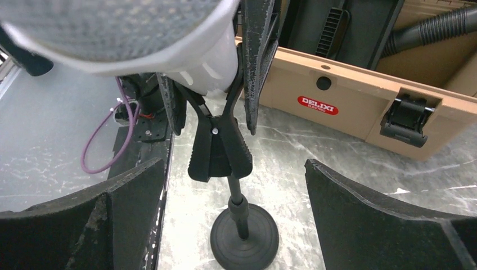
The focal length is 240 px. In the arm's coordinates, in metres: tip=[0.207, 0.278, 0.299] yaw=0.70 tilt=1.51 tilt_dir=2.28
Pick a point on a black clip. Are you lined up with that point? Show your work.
Black clip: at (404, 119)
Spot straight below the gripper: (233, 164)
Error right in the picture ≈ 0.223 m
Error up in the picture ≈ 0.148 m
Picture right, in the arm's axes = (cos(yaw), sin(yaw)) = (cos(0.70), sin(0.70)) = (0.765, 0.644)
Picture up, in the arm's axes = (-sin(yaw), cos(yaw)) = (-0.644, 0.765)
Move = error right × picture right + error up × picture up = 0.223 × (0.765, 0.644) + 0.148 × (-0.644, 0.765) = (0.075, 0.257) m
New position = tip + move = (0.207, 0.278) + (0.075, 0.257) = (0.282, 0.535) m
Length of the move = √(0.075² + 0.257²) = 0.268 m
Lined up (within 0.02 m)? 0.268 ≥ 0.02, so no
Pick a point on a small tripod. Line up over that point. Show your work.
Small tripod: at (244, 234)
Spot straight below the gripper: (233, 164)
Error right in the picture ≈ -0.014 m (as if seen from straight overhead; perspective puts the point's pixel right of the landing spot)
Error up in the picture ≈ 0.022 m (as if seen from straight overhead; perspective puts the point's pixel below the landing spot)
Picture right, in the arm's axes = (cos(yaw), sin(yaw)) = (cos(0.70), sin(0.70)) = (0.765, 0.644)
Picture up, in the arm's axes = (-sin(yaw), cos(yaw)) = (-0.644, 0.765)
Move = error right × picture right + error up × picture up = -0.014 × (0.765, 0.644) + 0.022 × (-0.644, 0.765) = (-0.025, 0.008) m
New position = tip + move = (0.207, 0.278) + (-0.025, 0.008) = (0.182, 0.286) m
Length of the move = √((-0.025)² + 0.008²) = 0.026 m
Lined up already (within 0.02 m)? 0.026 ≥ 0.02, so no
